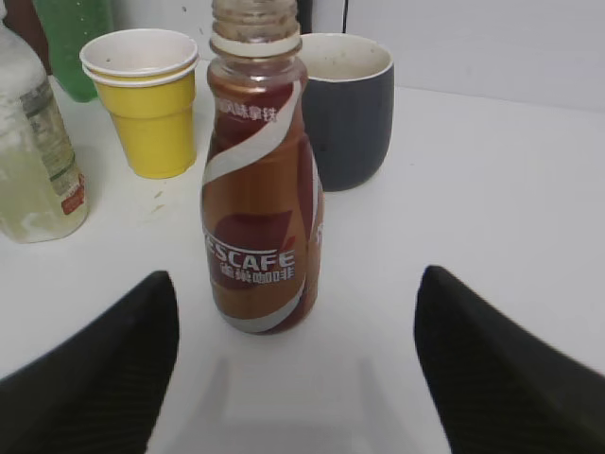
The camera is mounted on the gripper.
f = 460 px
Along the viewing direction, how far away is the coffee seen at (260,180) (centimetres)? about 17.2 cm
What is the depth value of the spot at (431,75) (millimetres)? about 433 mm
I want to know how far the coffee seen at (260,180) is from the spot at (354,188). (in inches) about 6.4 in
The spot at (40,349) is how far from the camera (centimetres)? about 22.6 cm
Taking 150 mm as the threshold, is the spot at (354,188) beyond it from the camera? yes
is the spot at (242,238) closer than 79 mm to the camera no
